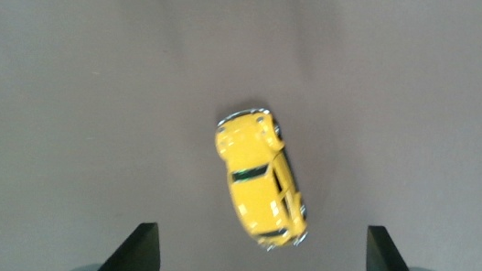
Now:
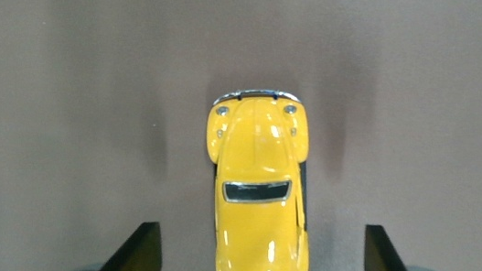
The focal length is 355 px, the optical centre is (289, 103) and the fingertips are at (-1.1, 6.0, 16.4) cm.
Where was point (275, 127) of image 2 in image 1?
[252, 133]
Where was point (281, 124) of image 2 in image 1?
[255, 130]
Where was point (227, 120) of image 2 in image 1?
[225, 134]
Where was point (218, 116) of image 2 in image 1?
[220, 133]
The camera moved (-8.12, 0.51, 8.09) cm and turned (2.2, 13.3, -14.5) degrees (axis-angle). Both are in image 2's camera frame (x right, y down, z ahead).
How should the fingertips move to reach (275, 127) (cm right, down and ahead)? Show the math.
Match in image 1: (252, 133)
Lens distortion: small
With the camera's turn undone = (252, 133) rotated by (-2.2, -13.3, 14.5) degrees = (157, 127)
Shift in x = 157 - 275 = -118 px
Pixels from centre = 157 - 289 = -132 px
Depth = (focal length * move right - pixels from centre * move ahead) / shift = (355 * (-8.12) - (-132) * 8.09) / (-118) = (-2882.6 - (-1067.88)) / (-118) = -1814.72 / (-118) = 15.4 cm
Right of the camera = (x - centre x) * depth / focal length = (275 - 289) * 15.4 / 355 = -0.6 cm
Down from the camera = (y - centre y) * depth / focal length = (127 - 103) * 15.4 / 355 = 1.0 cm
From the fingertips = (right, down, depth) - fingertips = (-0.6, 1.0, 15.4) - (-1.1, 6.0, 16.4) = (0.5, -5.0, -1.0) cm
Between the fingers? no
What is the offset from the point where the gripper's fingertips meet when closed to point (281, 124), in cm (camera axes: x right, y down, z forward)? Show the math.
Match in image 1: (255, 130)
Lens distortion: small
With the camera's turn undone = (255, 130) rotated by (-2.2, -13.3, 14.5) degrees = (161, 125)
Shift in x = 161 - 281 = -120 px
Pixels from centre = 161 - 289 = -128 px
Depth = (focal length * move right - pixels from centre * move ahead) / shift = (355 * (-8.12) - (-128) * 8.09) / (-120) = (-2882.6 - (-1035.52)) / (-120) = -1847.08 / (-120) = 15.4 cm
Right of the camera = (x - centre x) * depth / focal length = (281 - 289) * 15.4 / 355 = -0.3 cm
Down from the camera = (y - centre y) * depth / focal length = (124 - 103) * 15.4 / 355 = 0.9 cm
From the fingertips = (right, down, depth) - fingertips = (-0.3, 0.9, 15.4) - (-1.1, 6.0, 16.4) = (0.8, -5.1, -1.0) cm
Between the fingers? no
